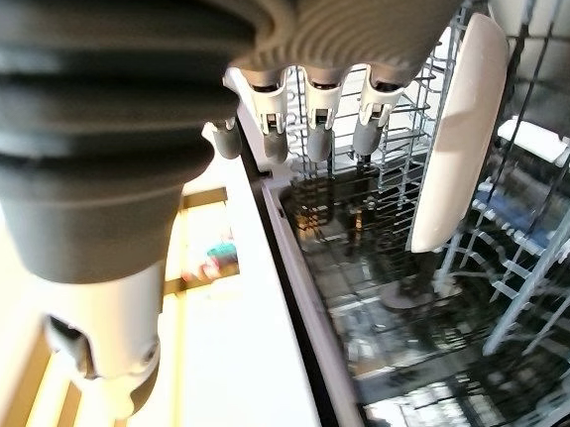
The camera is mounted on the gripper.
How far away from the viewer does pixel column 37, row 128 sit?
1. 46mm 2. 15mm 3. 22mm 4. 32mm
1. 46mm
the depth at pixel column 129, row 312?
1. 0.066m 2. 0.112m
1. 0.066m
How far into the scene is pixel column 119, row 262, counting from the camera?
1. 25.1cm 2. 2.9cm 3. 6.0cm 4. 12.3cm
3. 6.0cm
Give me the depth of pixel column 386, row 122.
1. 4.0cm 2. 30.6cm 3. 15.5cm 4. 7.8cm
3. 15.5cm
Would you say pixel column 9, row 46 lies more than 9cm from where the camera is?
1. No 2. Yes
1. No
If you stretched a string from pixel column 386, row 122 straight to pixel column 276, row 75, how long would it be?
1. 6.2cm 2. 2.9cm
1. 6.2cm
